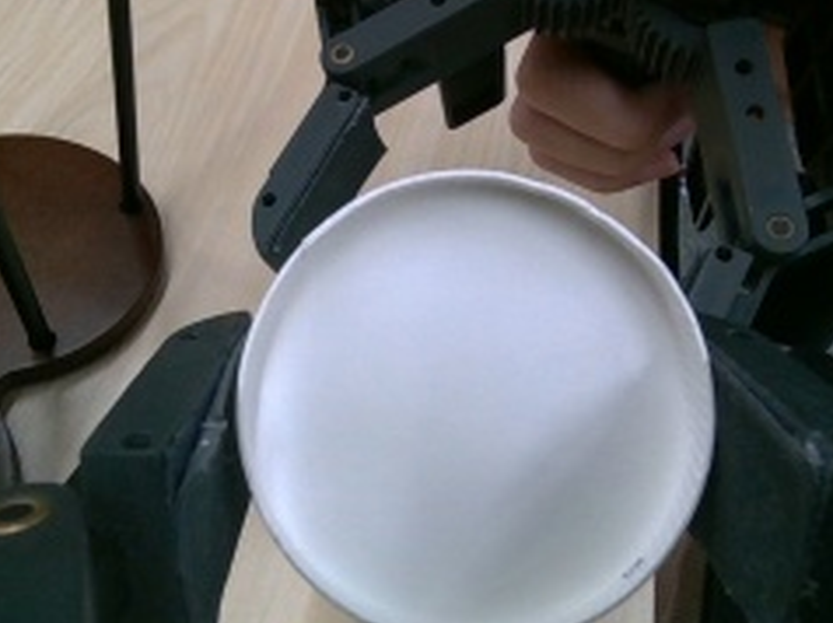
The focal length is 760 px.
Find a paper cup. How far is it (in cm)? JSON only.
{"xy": [474, 411], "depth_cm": 8.5}
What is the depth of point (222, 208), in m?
0.305
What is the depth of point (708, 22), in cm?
15.5
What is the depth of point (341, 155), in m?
0.159
